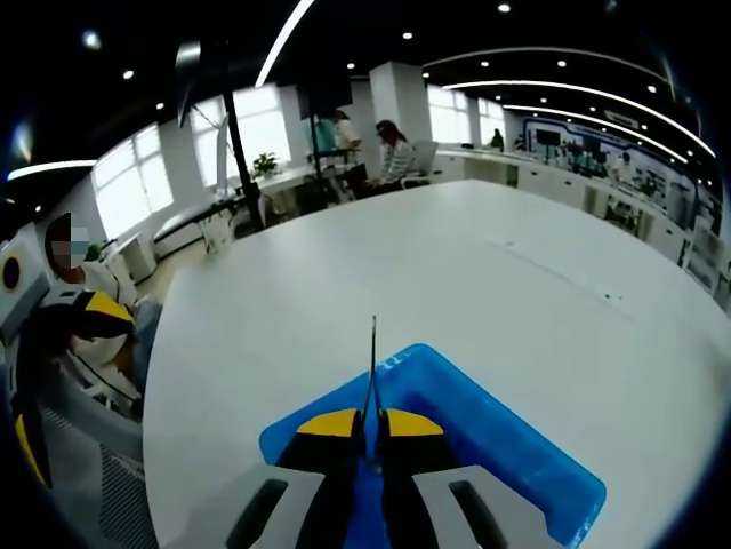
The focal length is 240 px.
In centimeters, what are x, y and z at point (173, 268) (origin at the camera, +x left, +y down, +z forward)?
(275.5, -35.0, 256.6)

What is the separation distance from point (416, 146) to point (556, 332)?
213.2cm

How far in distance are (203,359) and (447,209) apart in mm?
580

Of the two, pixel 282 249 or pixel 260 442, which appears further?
pixel 282 249

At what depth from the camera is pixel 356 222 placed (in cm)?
52.7

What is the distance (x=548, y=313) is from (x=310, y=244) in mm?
417

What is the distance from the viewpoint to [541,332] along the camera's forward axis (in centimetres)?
20.7

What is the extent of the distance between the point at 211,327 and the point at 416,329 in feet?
0.857

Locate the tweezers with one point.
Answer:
(374, 360)

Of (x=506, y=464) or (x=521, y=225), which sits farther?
(x=521, y=225)

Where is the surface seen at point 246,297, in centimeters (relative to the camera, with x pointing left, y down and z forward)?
(18.0, 0.7, 32.3)

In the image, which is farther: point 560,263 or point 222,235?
point 222,235

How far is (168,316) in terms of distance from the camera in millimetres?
308

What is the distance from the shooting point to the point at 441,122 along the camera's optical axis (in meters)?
3.951

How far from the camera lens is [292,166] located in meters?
3.614

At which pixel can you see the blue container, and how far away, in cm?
(491, 439), 11.3 cm

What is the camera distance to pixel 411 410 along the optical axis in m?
0.163

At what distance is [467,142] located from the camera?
4.410 m

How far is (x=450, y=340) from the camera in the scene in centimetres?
22.1
